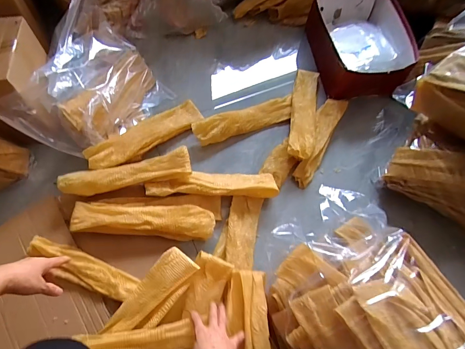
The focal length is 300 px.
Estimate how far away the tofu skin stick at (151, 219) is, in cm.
72.0
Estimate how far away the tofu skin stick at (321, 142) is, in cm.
80.8
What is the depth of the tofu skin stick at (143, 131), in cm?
81.1
